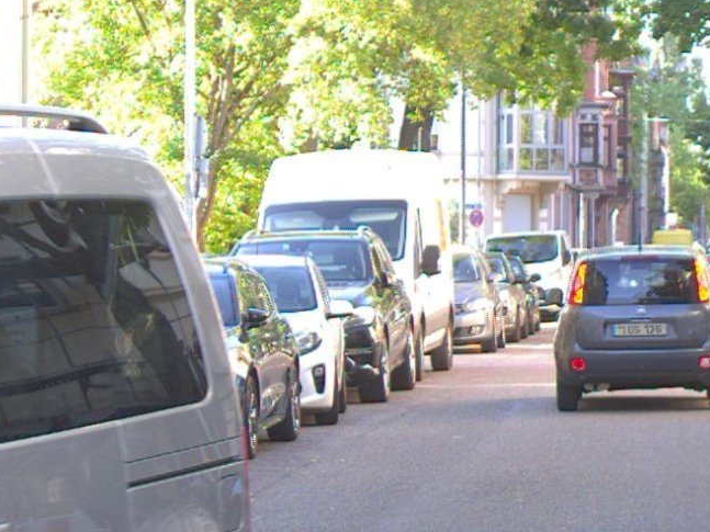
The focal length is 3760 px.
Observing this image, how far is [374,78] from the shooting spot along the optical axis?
64.8 metres

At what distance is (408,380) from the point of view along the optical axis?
3699 centimetres

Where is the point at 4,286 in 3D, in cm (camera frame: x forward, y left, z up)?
(852, 79, -5)

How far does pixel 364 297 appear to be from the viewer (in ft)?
110

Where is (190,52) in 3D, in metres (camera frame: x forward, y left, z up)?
(61.87, 2.71, 3.50)

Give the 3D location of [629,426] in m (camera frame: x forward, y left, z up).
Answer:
(31.11, -2.27, -1.32)

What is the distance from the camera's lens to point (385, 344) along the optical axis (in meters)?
36.7

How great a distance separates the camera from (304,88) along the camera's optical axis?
59.5 meters

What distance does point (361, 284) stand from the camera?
35.0 metres

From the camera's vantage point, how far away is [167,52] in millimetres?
62865

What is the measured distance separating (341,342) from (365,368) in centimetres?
30

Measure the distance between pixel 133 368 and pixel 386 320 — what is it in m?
28.0

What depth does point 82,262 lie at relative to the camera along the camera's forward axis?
8.79 metres

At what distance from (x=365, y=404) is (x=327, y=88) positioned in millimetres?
27339

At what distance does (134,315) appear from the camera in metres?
8.87
